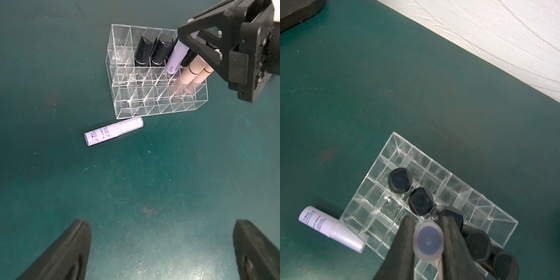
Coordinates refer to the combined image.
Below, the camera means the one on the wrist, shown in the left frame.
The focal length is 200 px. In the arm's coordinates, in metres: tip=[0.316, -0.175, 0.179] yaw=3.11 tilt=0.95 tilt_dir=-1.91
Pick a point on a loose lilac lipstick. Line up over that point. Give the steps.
Loose lilac lipstick: at (113, 132)
Where the gripper would land: (108, 221)
Offset right in the image ≈ -0.006 m, after correcting for the viewing angle (in raw pixels, the point is right of the landing spot)
Offset up in the image ≈ 0.102 m
Image right, in the arm's axes = (cos(yaw), sin(yaw)) = (cos(3.11), sin(3.11)) = (-1.000, 0.032)
Image up, in the arm's axes = (-sin(yaw), cos(yaw)) = (-0.032, -1.000)
Move = offset right * image right + offset up * image up = -0.006 * (-1.000, 0.032) + 0.102 * (-0.032, -1.000) = (0.003, -0.102) m
Target = tip + move = (0.316, -0.175) + (0.003, -0.102) = (0.319, -0.277) m
Length of the move = sqrt(0.003^2 + (-0.102)^2) = 0.102 m
Lined up before the move (within 0.02 m)? 0.102 >= 0.02, so no
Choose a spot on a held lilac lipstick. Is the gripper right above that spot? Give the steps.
Held lilac lipstick: at (176, 58)
Where the gripper would land: (108, 221)
Offset right in the image ≈ 0.046 m
Offset up in the image ≈ 0.165 m
Image right, in the arm's axes = (cos(yaw), sin(yaw)) = (cos(3.11), sin(3.11)) = (-1.000, 0.032)
Image up, in the arm's axes = (-sin(yaw), cos(yaw)) = (-0.032, -1.000)
Move = offset right * image right + offset up * image up = 0.046 * (-1.000, 0.032) + 0.165 * (-0.032, -1.000) = (-0.051, -0.164) m
Target = tip + move = (0.316, -0.175) + (-0.051, -0.164) = (0.265, -0.339) m
Length of the move = sqrt((-0.051)^2 + (-0.164)^2) = 0.172 m
Lined up (within 0.02 m)? 0.172 >= 0.02, so no
